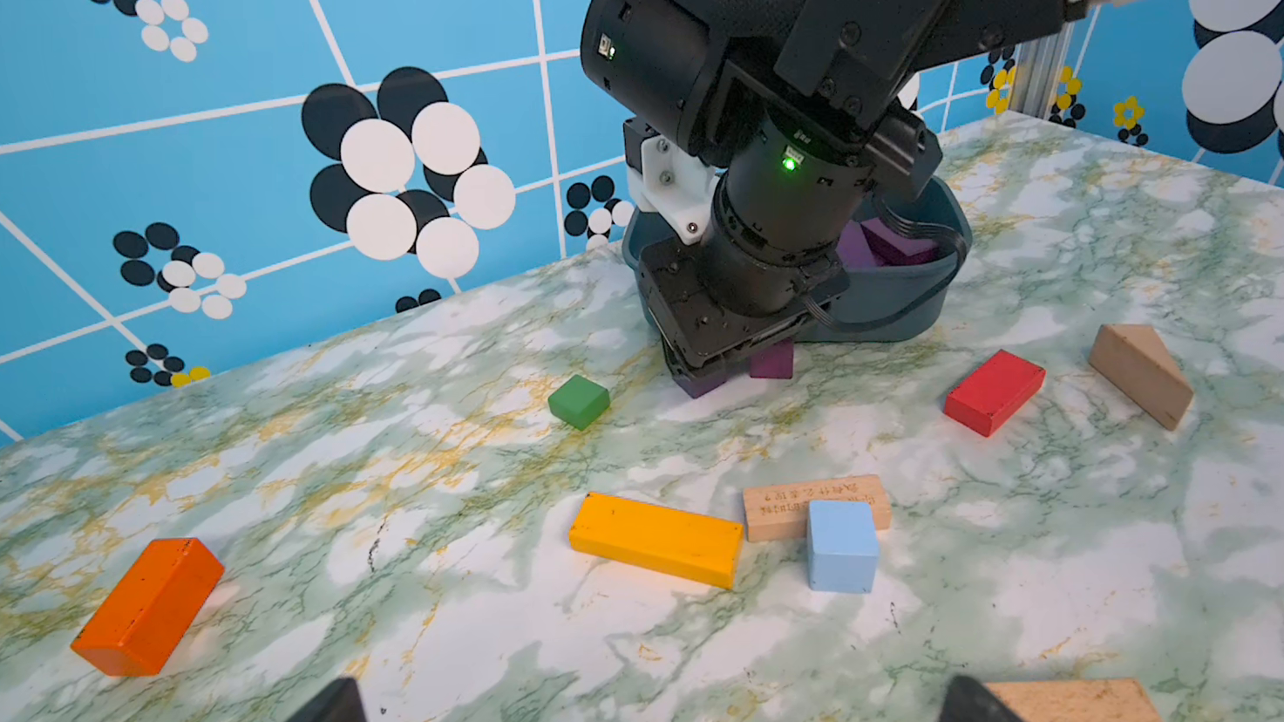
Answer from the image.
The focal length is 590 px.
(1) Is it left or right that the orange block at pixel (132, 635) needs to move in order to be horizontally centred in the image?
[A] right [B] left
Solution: A
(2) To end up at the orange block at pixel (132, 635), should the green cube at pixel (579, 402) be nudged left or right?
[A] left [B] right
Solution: A
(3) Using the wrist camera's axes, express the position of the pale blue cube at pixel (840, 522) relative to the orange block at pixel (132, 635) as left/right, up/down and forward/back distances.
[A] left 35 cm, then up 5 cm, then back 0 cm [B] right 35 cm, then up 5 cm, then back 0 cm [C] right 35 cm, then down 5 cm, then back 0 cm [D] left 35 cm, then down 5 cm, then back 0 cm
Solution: B
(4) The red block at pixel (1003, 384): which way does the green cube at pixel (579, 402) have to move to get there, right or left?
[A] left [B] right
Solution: B
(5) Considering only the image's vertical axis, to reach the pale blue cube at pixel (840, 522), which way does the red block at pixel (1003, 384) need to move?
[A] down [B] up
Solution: A
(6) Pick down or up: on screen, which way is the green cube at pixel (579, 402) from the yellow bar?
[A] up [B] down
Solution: A
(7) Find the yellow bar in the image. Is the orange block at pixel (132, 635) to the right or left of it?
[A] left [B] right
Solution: A
